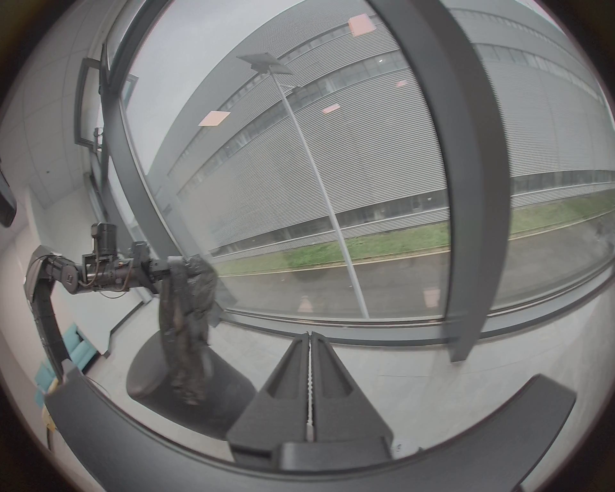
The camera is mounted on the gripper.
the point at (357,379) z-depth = 0.50 m
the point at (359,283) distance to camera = 0.59 m
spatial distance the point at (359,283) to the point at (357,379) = 0.37 m
